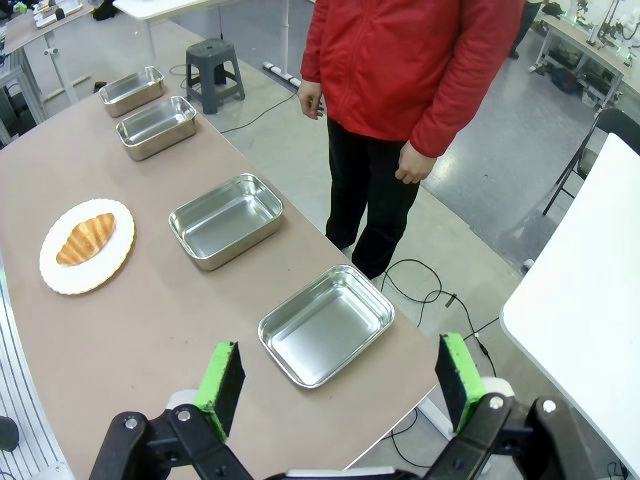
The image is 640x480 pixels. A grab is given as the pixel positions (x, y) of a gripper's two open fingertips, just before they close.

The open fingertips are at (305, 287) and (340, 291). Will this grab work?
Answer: No

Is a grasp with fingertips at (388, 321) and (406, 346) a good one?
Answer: No

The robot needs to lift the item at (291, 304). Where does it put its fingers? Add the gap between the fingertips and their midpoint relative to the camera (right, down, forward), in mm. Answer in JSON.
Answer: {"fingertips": [[316, 273], [337, 301]], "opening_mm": 60, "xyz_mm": [10, 64, 580]}

